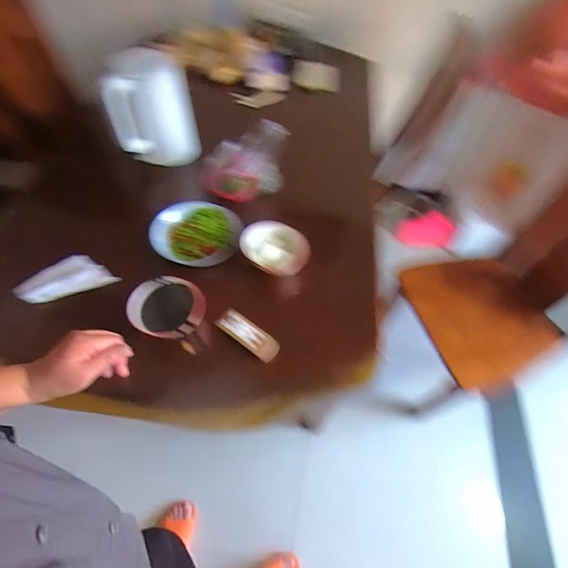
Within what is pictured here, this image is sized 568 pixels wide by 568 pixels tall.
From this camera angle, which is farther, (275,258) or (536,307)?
(536,307)

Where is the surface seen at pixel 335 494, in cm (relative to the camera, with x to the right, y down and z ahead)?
(18.3, 75.3, 121.0)

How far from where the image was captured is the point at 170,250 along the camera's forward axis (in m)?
0.72

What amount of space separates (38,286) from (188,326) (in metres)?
0.32

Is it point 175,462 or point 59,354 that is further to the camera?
point 175,462

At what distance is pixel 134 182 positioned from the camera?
4.404ft

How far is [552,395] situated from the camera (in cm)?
117.3

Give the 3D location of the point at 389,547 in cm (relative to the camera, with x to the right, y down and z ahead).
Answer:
(34.4, 85.8, 110.1)

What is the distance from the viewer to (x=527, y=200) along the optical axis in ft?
5.15

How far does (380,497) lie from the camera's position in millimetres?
1188

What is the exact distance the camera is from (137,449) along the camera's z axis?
1209 mm

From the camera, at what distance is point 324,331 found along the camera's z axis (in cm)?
71.2

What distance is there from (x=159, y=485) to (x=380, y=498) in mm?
773

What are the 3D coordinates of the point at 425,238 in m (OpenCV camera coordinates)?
(0.755, -0.245, 1.811)

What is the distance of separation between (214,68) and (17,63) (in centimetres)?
64.2

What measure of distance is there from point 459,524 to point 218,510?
79.3 cm

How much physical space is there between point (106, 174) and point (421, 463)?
1.61 m

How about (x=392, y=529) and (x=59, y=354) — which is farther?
(x=392, y=529)

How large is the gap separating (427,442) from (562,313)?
0.60 m

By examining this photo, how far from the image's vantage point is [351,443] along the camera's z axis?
4.186ft

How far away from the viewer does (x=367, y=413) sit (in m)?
1.30

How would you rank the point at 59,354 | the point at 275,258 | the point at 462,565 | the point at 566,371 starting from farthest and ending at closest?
1. the point at 566,371
2. the point at 462,565
3. the point at 275,258
4. the point at 59,354

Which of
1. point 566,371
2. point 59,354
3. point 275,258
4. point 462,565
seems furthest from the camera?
point 566,371
